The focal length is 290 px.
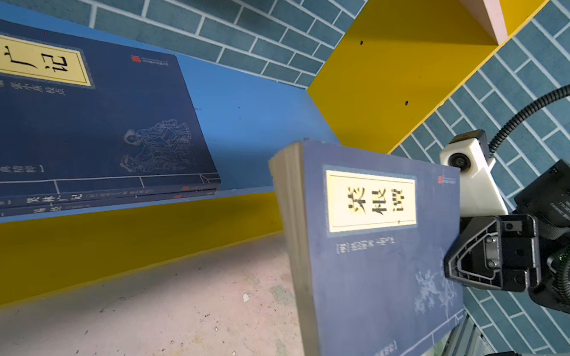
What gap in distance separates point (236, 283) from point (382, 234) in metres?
0.29

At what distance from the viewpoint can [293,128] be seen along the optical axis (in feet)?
1.52

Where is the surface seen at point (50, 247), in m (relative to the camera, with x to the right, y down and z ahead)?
(-0.234, 0.068, 0.311)

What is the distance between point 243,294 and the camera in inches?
15.71

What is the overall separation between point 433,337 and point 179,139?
259 mm

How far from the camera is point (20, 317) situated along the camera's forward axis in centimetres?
27.1

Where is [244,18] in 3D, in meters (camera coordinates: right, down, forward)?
(-0.071, -0.275, 0.601)

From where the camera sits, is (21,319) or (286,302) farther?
(286,302)

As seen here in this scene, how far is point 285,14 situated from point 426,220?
1.841 feet

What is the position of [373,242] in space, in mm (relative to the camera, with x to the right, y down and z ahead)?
(53, 36, 160)

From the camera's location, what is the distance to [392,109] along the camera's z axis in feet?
1.52

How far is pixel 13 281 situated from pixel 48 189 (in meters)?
0.15

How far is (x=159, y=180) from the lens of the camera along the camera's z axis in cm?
23.9

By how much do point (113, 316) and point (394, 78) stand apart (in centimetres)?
47.7

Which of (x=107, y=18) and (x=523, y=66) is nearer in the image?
(x=107, y=18)

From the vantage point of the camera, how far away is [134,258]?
34.8 cm

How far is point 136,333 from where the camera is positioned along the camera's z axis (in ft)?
1.00

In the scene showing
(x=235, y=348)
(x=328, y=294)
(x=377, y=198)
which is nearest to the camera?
(x=328, y=294)

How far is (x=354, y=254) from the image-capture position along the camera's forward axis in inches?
5.81

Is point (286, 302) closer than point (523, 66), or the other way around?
point (286, 302)

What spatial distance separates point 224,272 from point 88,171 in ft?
0.78

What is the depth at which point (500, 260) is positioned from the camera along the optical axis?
0.739 feet

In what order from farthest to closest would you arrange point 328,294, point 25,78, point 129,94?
point 129,94 > point 25,78 > point 328,294
